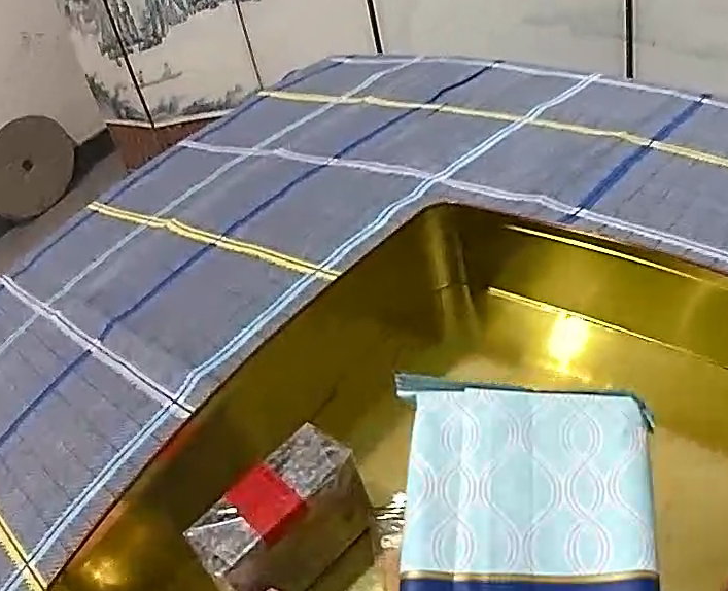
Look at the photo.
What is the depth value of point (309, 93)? 63.3 centimeters.
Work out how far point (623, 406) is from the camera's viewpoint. It's roughly 13.0 centimeters from the lens.
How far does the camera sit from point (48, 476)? It's about 28.9 centimeters away.
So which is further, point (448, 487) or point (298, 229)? point (298, 229)
